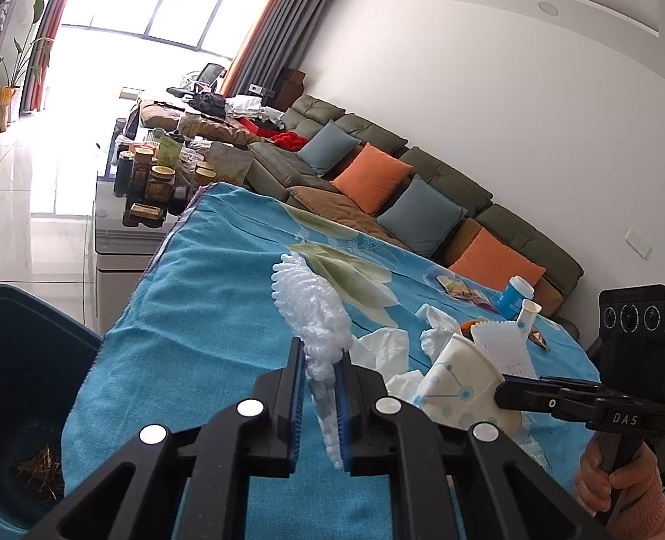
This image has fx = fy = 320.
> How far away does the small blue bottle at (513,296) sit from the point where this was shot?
I'd estimate 1.8 ft.
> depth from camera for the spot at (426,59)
I'd estimate 7.0 ft.
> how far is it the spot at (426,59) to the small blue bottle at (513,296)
The distance is about 8.0 ft.
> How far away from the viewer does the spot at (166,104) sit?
About 7.0 ft from the camera.
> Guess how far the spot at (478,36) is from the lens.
It's about 5.8 ft away.
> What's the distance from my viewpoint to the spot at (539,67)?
4.9 ft or so.
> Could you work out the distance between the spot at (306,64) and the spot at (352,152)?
Approximately 6.5 ft.
